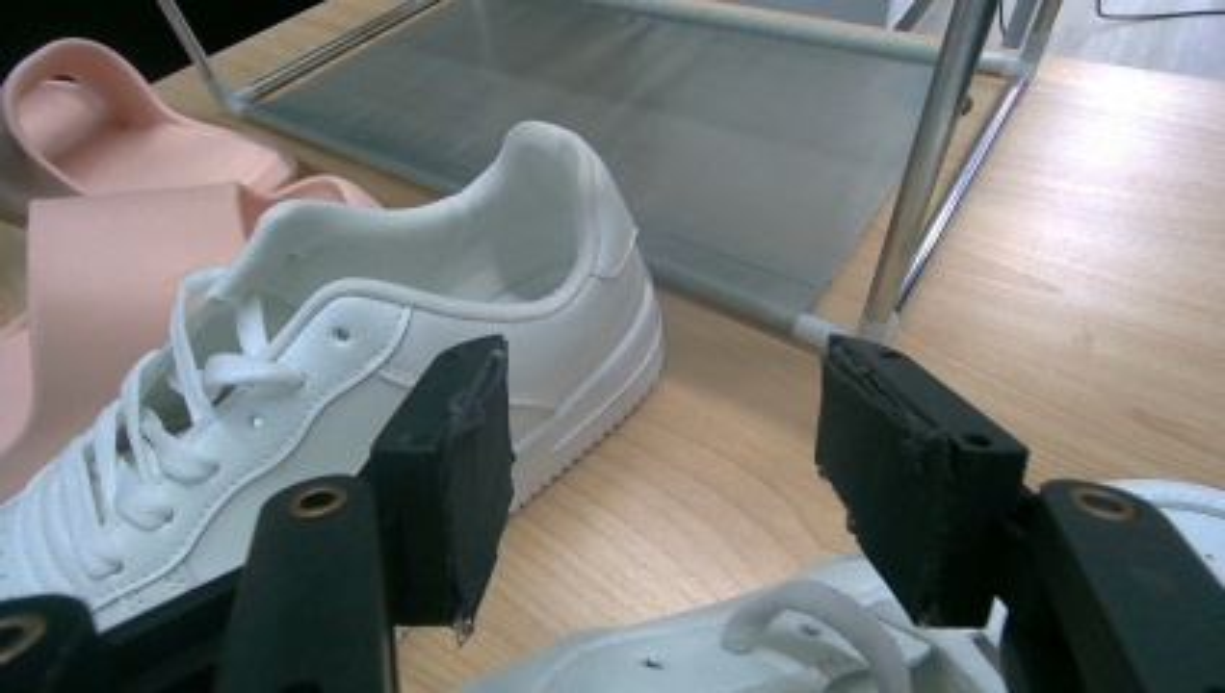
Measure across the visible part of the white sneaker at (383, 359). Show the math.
Actual span ~ 19.1 cm
Opposite edges: (42, 472), (646, 273)
Apparent span = sqrt((646 - 42)**2 + (472 - 273)**2) = 636 px
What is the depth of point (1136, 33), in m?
1.633
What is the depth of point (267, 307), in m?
0.190
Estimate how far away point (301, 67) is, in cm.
49.4
